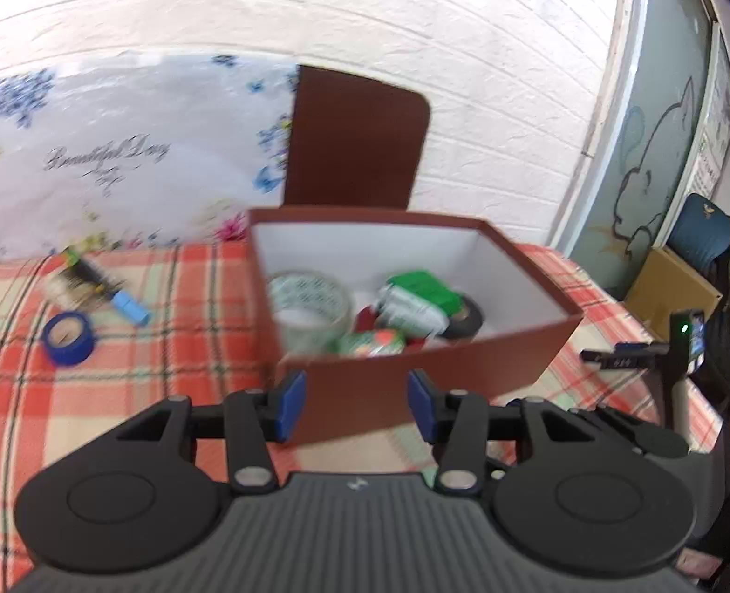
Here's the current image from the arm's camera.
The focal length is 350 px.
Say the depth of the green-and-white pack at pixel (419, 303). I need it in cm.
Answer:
29.8 cm
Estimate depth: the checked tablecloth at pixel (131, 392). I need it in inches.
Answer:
8.8 in
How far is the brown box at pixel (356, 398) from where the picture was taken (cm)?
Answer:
21.1 cm
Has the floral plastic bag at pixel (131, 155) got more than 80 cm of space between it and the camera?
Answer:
nope
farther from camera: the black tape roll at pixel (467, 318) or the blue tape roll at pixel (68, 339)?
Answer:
the black tape roll
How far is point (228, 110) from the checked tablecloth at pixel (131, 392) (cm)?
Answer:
32.3 cm
